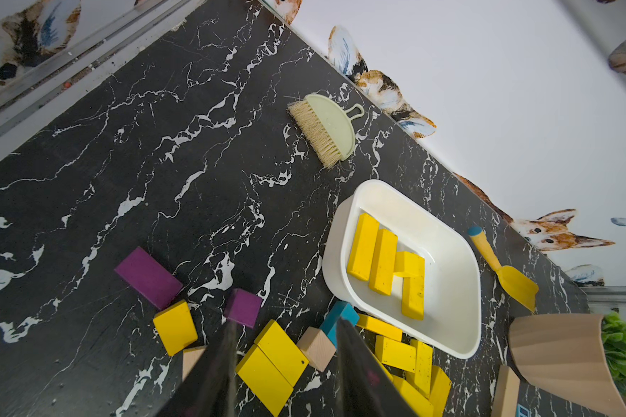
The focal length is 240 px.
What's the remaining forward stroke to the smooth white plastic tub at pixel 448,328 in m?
0.168 meters
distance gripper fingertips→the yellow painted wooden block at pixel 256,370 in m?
0.198 meters
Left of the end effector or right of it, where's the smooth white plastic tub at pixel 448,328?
right
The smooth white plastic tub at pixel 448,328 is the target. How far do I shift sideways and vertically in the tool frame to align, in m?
0.235 meters to the right, then 0.229 meters down
